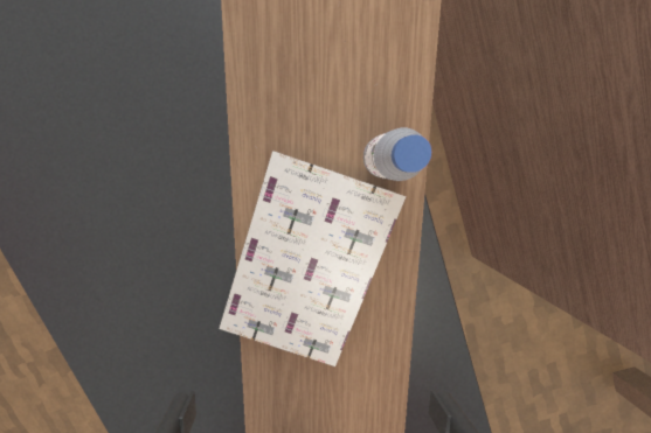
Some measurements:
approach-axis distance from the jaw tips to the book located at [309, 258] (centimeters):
26
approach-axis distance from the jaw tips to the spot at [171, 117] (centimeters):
30
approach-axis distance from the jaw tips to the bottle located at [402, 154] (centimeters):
16
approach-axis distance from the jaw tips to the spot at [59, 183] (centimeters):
31
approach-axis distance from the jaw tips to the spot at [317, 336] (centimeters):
26
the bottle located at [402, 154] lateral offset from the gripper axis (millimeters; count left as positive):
-83
